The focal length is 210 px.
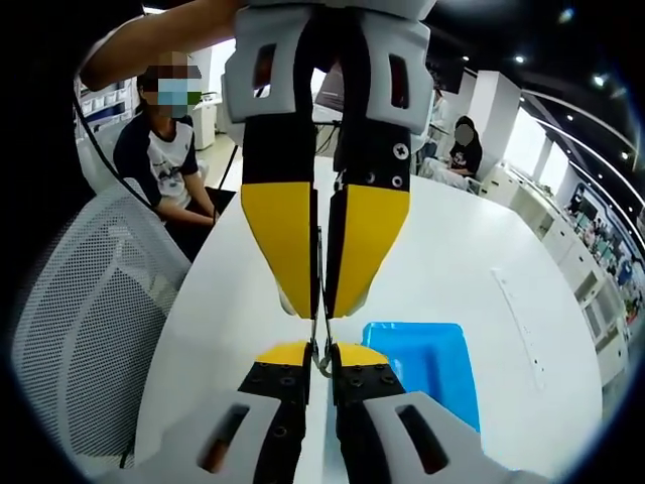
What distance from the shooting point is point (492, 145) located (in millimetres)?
2792

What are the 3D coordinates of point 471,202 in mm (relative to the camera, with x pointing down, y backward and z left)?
(-164, -643, -538)

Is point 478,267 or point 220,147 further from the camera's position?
point 220,147

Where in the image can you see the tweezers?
(328, 325)

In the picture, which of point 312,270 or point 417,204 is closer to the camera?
point 312,270

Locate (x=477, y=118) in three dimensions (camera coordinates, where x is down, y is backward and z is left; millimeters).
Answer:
(-2425, -2723, -2876)

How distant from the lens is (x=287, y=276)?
0.072 metres

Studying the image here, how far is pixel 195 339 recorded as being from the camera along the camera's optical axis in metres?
0.192

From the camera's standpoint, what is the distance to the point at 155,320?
20.5 centimetres

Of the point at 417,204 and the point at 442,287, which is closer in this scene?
the point at 442,287

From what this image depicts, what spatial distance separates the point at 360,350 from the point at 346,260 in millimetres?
52

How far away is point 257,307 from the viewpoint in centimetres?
24.3

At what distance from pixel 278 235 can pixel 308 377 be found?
2.65 inches

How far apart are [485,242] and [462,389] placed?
436 mm

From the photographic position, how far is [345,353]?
3.63 inches

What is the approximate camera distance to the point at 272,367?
7.9cm

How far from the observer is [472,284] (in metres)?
0.327

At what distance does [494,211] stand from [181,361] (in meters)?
1.001
